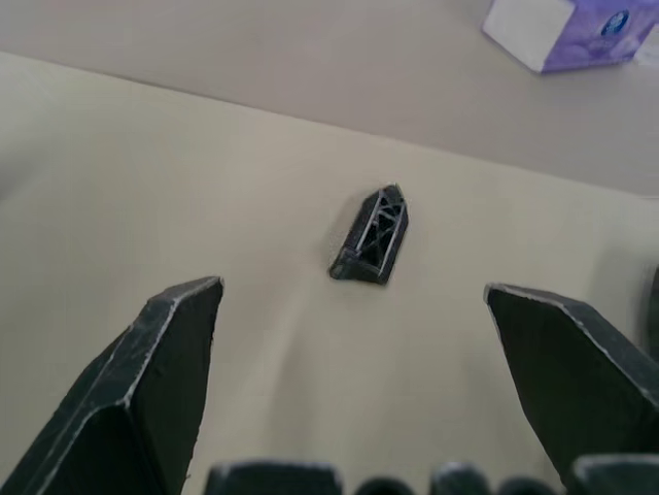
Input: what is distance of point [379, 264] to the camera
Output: approximately 195 mm
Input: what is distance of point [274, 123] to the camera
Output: approximately 269 mm
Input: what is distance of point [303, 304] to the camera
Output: approximately 183 mm
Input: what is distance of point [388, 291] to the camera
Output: approximately 193 mm
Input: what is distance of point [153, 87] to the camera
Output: approximately 280 mm
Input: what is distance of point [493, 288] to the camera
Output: approximately 98 mm
